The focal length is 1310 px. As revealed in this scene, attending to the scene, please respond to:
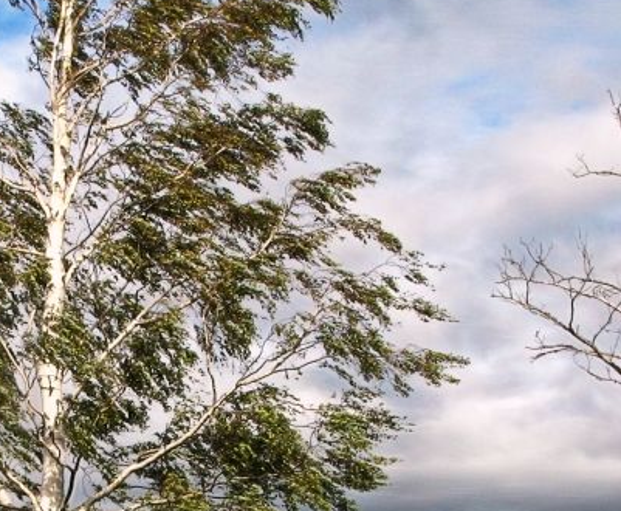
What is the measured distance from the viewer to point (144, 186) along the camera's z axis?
60.4ft

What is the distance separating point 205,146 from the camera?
61.0ft

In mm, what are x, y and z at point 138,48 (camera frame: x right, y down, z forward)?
(-2483, -2967, 19185)

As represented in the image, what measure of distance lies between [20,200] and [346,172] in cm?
475

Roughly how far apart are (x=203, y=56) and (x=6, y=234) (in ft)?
12.7

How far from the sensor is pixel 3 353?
1689 cm

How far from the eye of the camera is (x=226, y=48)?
1933 cm

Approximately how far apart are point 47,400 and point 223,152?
4266 mm

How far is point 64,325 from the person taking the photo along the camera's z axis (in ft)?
53.6

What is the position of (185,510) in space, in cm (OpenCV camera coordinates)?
(-159, 323, 1642)

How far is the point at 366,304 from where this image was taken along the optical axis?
1789cm

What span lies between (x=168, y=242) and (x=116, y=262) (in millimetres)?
767

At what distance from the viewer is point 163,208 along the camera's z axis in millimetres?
18373

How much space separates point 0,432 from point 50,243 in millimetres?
2917

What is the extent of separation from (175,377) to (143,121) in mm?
3893

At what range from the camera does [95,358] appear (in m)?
16.8

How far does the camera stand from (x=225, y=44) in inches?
760

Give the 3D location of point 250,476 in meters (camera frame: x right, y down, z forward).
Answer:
(-0.81, 2.96, 17.45)
